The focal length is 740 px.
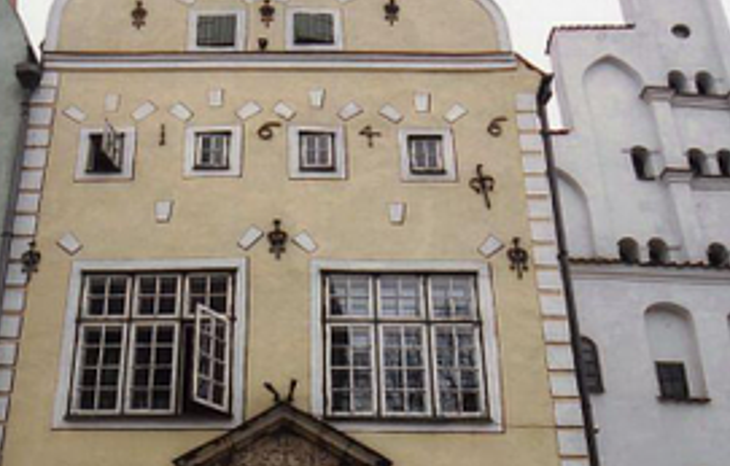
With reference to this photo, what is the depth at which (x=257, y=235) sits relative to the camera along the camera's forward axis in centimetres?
1157

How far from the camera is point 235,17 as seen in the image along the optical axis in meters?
14.1

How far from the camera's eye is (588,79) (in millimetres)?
18403

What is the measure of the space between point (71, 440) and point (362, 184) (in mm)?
5945

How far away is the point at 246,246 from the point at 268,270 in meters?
0.54

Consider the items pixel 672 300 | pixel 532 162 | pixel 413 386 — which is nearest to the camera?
pixel 413 386

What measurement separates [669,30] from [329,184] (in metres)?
11.3

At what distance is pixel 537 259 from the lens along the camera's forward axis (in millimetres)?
11718

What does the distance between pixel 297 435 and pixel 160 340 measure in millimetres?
2563

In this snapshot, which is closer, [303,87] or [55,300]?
[55,300]

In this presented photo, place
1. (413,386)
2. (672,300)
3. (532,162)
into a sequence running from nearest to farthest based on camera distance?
(413,386)
(532,162)
(672,300)

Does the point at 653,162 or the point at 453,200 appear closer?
the point at 453,200

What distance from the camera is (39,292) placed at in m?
10.8

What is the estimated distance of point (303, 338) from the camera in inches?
424

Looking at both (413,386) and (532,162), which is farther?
(532,162)

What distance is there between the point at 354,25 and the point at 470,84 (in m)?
2.41

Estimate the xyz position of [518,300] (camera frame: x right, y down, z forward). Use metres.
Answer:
(2.26, 1.06, 11.37)

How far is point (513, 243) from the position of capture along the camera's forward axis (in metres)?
11.8

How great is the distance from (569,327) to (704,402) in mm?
4639

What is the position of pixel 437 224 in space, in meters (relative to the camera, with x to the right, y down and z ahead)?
(1.10, -0.07, 11.98)

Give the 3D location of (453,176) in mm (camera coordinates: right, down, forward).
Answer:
(1382, -839, 12440)

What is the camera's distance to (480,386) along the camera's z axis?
1068cm

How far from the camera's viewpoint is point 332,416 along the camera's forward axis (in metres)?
10.2
